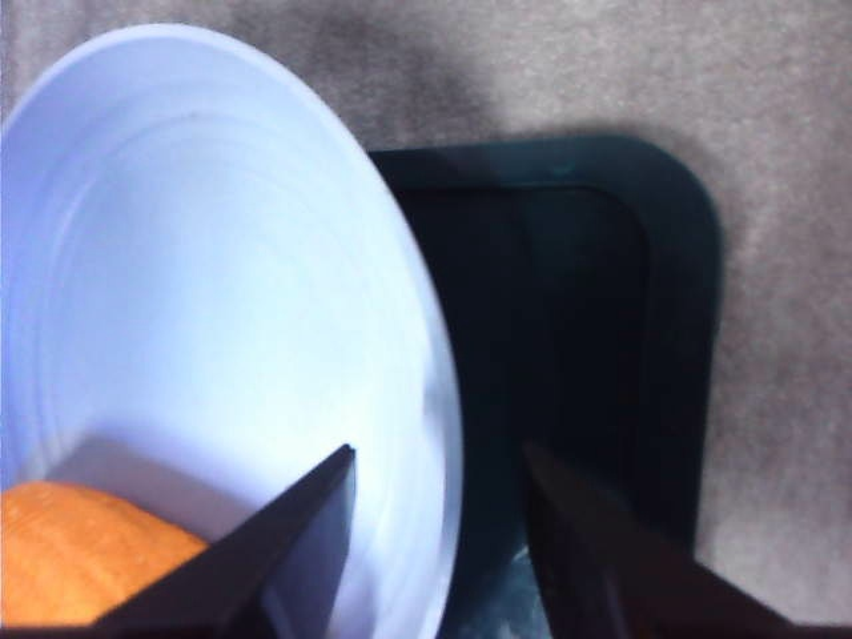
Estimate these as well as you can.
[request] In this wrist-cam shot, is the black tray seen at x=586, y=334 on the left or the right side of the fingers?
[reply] right
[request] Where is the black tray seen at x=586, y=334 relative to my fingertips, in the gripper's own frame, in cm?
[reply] 3.1 cm right / 2.3 cm up / 1.4 cm forward
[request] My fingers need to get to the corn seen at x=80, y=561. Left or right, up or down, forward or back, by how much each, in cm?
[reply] 9.9 cm left / 5.0 cm down / 2.6 cm forward
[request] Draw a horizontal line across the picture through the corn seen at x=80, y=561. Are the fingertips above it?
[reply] yes
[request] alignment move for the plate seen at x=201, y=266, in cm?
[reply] 7.2 cm left / 2.0 cm up
